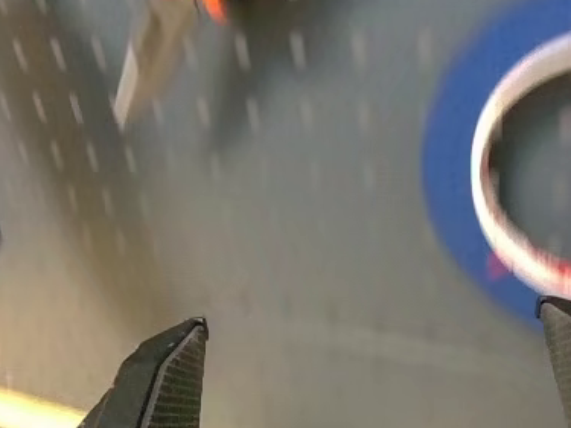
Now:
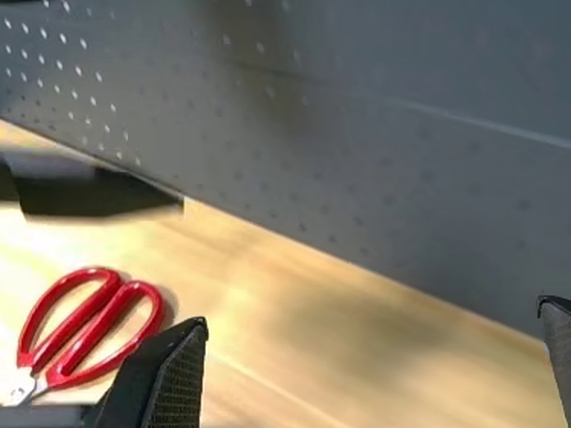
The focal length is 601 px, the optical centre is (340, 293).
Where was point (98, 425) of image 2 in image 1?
on the gripper
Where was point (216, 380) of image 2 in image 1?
out of view
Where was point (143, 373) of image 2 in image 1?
on the gripper
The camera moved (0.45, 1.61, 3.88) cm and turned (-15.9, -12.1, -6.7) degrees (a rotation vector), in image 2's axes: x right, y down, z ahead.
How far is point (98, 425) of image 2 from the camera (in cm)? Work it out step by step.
Match in image 1: it moves with the camera, so can't triangulate
Estimated depth ≈ 8.9 cm
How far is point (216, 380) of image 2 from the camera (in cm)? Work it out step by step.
Match in image 1: out of view, so can't triangulate
Estimated depth ≈ 35.0 cm
